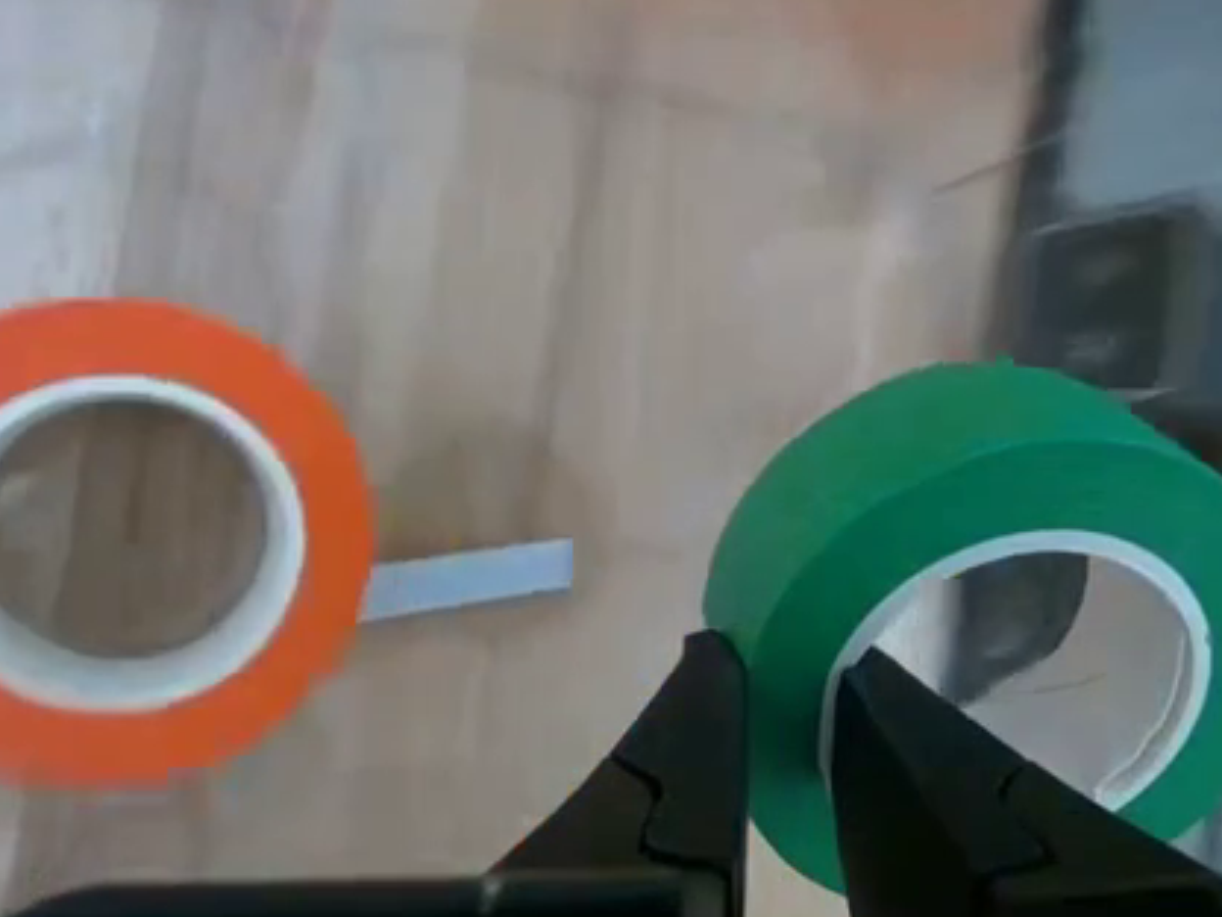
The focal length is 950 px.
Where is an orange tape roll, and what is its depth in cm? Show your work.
Pixel: (69, 718)
Edge pixels: (92, 301), (92, 783)
Span in pixels = 783 − 301 = 482 px
Actual span ≈ 6.2 cm
Distance from the camera = focal length × actual span / span in pixels = 950 × 6.2 / 482 = 12.2 cm
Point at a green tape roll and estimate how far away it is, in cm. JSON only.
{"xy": [982, 462], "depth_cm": 9.0}
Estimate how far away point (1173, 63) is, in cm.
25.9
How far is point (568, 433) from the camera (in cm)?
18.1
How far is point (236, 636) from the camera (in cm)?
13.6
